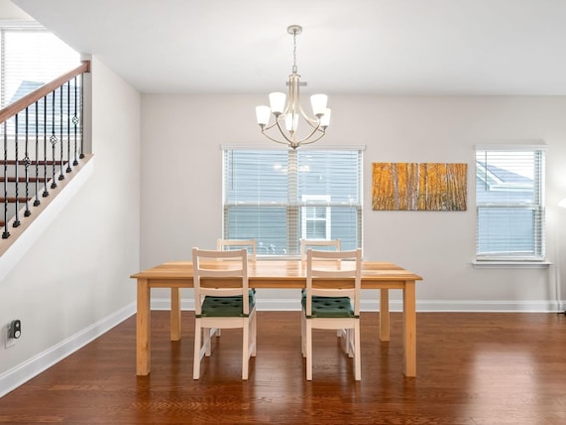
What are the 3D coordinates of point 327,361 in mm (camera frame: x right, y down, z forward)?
(366, 1218, 3043)

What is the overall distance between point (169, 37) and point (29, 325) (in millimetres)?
2528

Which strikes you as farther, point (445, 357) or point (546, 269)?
point (546, 269)

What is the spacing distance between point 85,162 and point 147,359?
6.18 feet

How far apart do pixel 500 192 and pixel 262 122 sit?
135 inches

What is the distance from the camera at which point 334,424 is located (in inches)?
84.2

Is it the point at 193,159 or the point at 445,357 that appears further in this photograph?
the point at 193,159

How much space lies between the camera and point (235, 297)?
3213mm

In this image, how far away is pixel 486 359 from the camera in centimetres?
306

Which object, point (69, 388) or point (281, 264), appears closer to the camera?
point (69, 388)

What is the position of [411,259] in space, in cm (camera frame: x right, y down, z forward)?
(163, 60, 469)

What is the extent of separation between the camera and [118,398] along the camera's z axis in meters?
2.47

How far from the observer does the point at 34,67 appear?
4.67 meters

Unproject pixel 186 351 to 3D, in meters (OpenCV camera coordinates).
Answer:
(-0.84, 1.22, 3.31)

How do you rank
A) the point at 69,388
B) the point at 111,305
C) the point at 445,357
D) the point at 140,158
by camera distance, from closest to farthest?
the point at 69,388
the point at 445,357
the point at 111,305
the point at 140,158

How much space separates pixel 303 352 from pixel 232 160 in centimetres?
261

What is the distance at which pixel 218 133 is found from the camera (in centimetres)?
477

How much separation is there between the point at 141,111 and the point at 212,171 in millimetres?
1179

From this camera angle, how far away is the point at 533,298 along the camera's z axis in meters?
4.60

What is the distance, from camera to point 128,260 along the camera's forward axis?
14.8ft

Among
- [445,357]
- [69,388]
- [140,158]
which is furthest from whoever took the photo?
[140,158]

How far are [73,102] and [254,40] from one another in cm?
195

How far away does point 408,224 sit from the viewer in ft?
15.4
